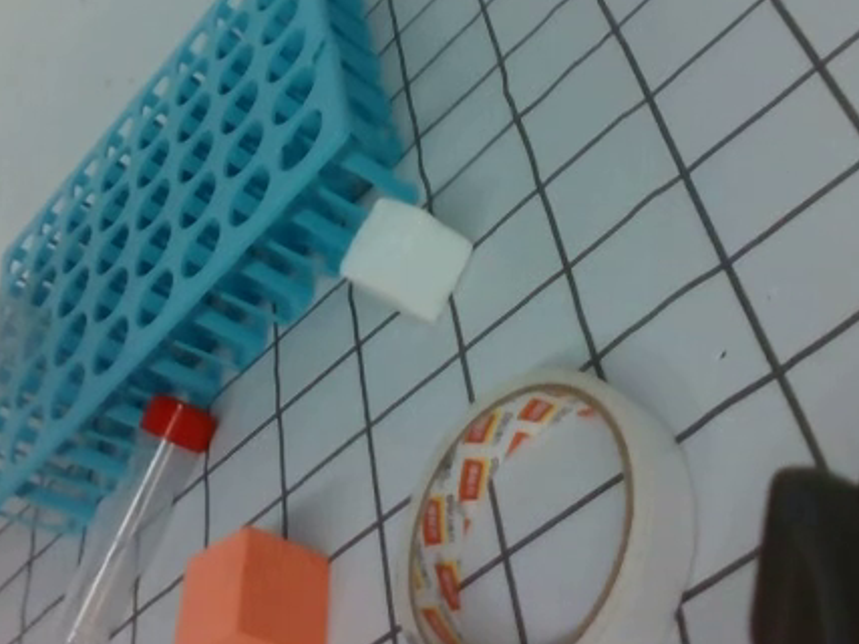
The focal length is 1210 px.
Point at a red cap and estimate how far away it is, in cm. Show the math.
Position in the image: (188, 425)
Edges: (147, 407), (211, 437)
Size in pixels = √((211 − 147)² + (437 − 407)²) = 71 px
True size ≈ 2.7 cm
Depth = focal length × true size / size in pixels = 1210 × 2.7 / 71 = 46.0 cm
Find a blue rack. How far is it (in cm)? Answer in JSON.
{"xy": [188, 238], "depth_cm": 45.7}
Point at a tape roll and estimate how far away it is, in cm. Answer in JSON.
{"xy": [624, 626], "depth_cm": 26.7}
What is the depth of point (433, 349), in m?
0.384
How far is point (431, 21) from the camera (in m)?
0.479
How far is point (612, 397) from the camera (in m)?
0.299
